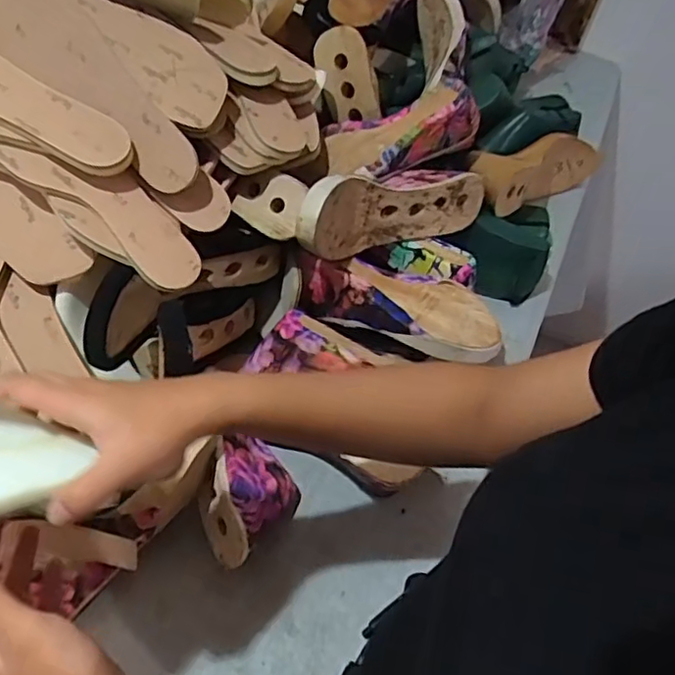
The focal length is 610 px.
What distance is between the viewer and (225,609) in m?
0.55

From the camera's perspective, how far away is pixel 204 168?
1.884ft

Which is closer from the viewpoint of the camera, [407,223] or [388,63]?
[407,223]

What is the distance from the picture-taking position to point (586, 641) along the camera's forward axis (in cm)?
43.5

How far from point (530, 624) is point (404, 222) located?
385 millimetres

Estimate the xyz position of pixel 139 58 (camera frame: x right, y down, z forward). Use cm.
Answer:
(-17.8, -25.1, 53.5)

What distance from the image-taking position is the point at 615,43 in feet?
3.35

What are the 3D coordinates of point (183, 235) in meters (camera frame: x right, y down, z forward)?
(-0.137, -0.091, 0.535)

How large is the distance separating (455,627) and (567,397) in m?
0.22

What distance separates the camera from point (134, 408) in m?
0.35

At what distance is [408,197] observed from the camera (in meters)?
0.62

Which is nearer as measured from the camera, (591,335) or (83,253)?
(83,253)

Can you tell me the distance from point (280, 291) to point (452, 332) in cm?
19.4

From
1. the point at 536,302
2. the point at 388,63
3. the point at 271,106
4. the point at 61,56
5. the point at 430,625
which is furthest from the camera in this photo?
the point at 388,63

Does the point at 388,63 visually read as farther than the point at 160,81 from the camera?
Yes

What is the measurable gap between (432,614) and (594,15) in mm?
947

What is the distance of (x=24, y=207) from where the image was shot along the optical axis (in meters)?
0.54

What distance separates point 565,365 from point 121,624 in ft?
1.41

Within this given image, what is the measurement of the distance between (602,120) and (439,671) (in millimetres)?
1009

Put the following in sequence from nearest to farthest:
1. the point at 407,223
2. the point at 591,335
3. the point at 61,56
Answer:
the point at 61,56
the point at 407,223
the point at 591,335

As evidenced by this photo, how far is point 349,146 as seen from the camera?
0.66m

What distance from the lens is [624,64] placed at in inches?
41.09

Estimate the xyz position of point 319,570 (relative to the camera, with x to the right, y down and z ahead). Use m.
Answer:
(-0.017, 0.218, 0.575)
